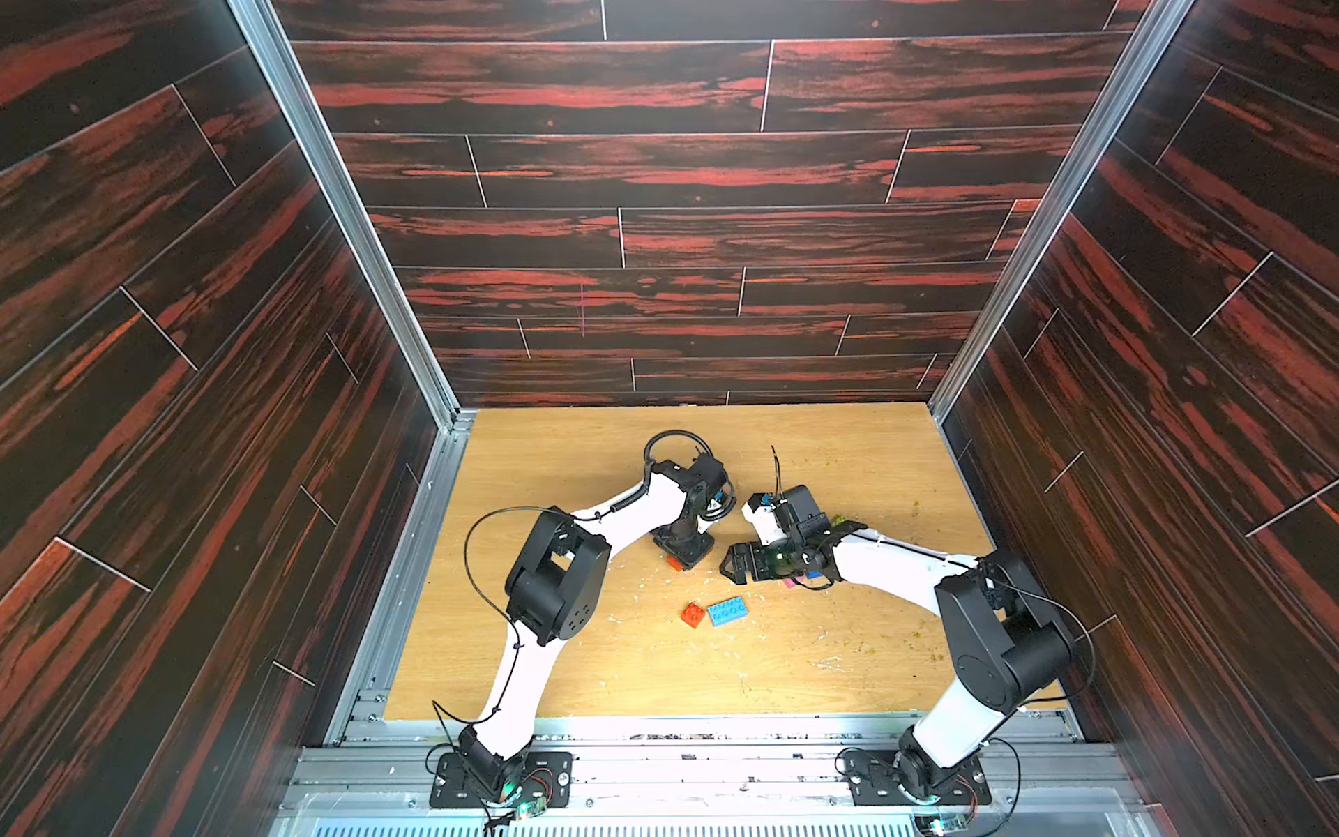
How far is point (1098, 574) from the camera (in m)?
0.792
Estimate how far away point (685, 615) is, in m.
0.899
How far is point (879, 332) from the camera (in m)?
1.076
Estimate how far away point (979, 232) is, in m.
0.912
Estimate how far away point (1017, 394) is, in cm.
97.8
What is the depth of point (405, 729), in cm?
82.9
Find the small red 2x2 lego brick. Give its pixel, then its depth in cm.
(692, 614), 90.1 cm
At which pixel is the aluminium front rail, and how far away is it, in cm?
(634, 765), 77.0 cm
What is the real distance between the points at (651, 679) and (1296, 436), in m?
0.852
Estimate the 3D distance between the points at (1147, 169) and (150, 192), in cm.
124.1
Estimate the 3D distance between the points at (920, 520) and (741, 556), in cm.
43.8
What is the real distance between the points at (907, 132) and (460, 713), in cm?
105.2
